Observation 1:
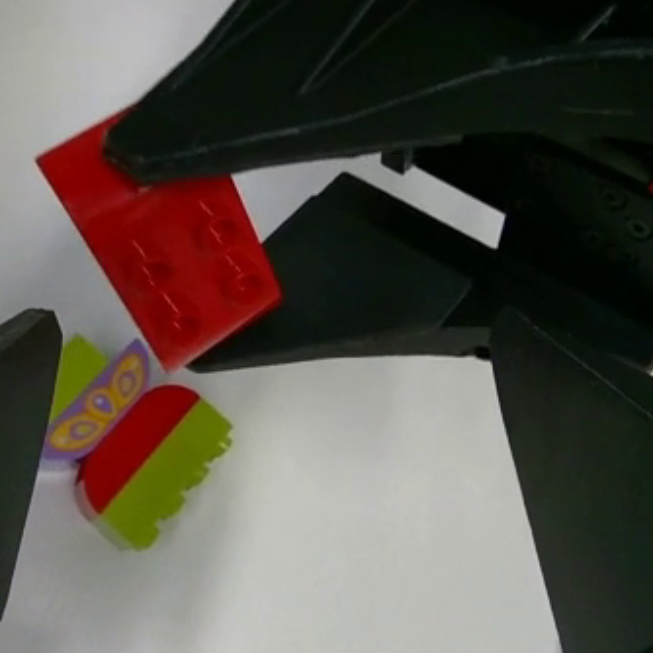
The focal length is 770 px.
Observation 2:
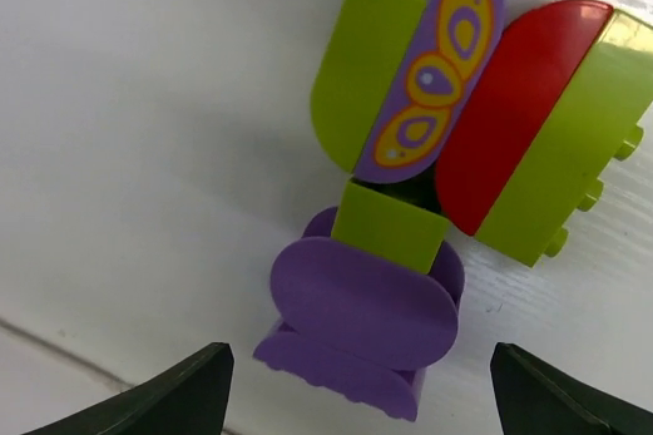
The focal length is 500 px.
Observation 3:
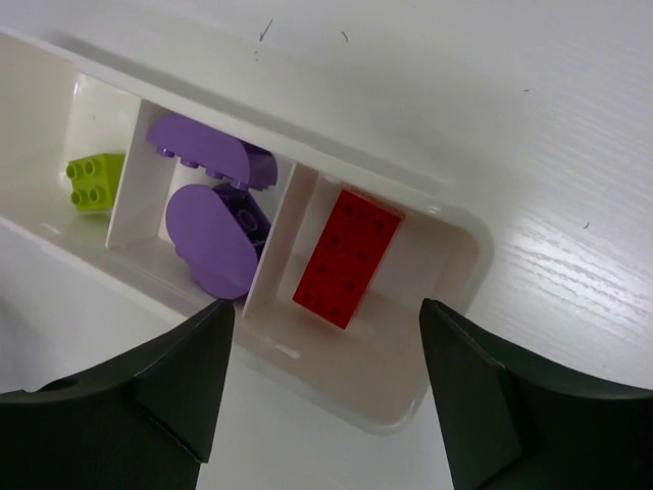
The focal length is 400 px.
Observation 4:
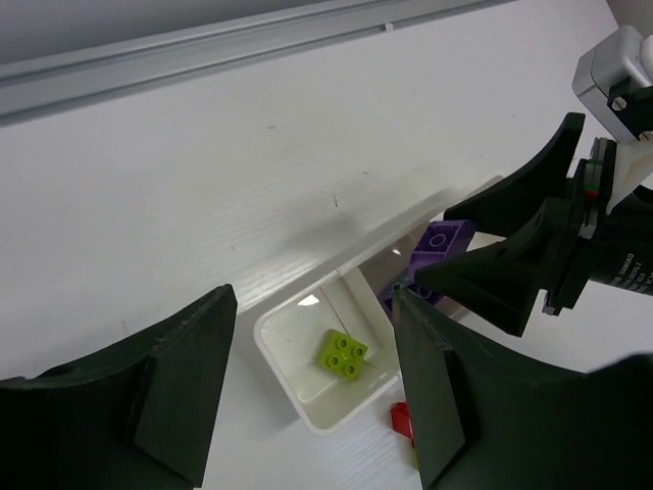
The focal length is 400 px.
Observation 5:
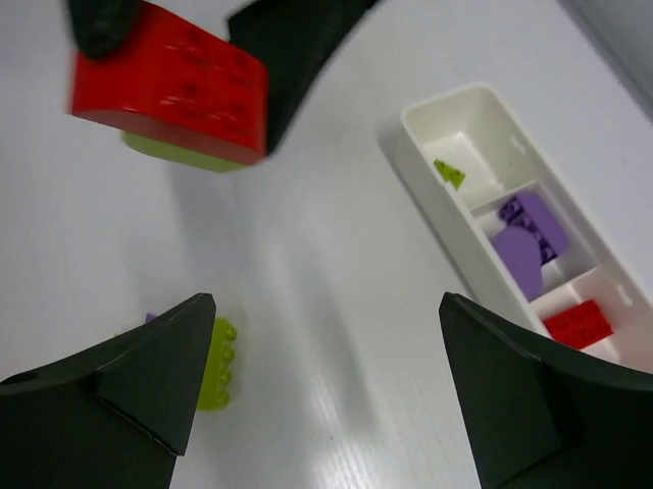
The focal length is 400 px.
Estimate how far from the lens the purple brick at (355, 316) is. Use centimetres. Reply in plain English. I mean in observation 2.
The camera sees the purple brick at (355, 316) at a depth of 15.9 cm.

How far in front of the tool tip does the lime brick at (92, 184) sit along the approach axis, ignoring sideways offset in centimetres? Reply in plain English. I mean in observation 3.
Along the tool axis, the lime brick at (92, 184) sits beyond the tool tip by 10.6 cm.

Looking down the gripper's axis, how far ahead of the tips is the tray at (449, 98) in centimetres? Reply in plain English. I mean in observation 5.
The approach depth from the fingertips to the tray at (449, 98) is about 24.9 cm.

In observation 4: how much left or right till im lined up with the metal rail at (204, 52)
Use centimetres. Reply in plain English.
To be in line with the metal rail at (204, 52), the fingertips should slide 10.7 cm to the left.

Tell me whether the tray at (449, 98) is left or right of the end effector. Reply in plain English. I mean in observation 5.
Relative to my fingers, the tray at (449, 98) is on my right.

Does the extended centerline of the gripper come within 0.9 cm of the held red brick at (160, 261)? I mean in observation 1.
no

